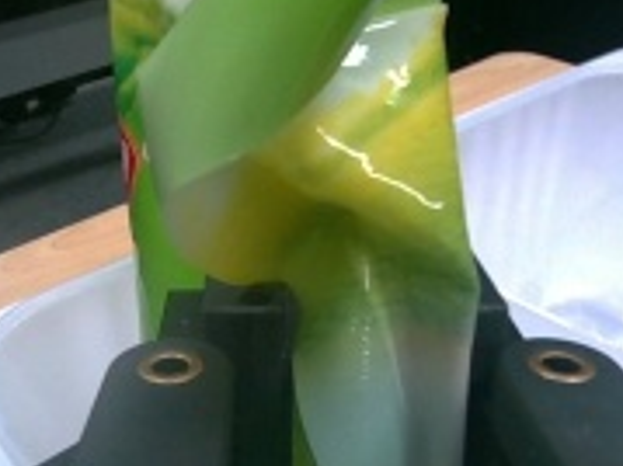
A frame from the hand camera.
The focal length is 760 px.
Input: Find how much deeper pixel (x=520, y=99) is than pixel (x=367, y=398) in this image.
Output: approximately 16.6 centimetres
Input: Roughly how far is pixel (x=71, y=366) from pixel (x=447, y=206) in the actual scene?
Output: approximately 12.0 centimetres
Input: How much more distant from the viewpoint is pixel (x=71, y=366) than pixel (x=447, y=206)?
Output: approximately 8.9 centimetres
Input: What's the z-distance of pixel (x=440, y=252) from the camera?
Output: approximately 8.5 centimetres
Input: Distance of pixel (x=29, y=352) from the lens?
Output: approximately 16.4 centimetres
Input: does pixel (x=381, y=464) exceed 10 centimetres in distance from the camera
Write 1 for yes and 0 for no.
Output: 0
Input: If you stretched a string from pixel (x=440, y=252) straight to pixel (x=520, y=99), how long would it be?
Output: approximately 17.7 centimetres
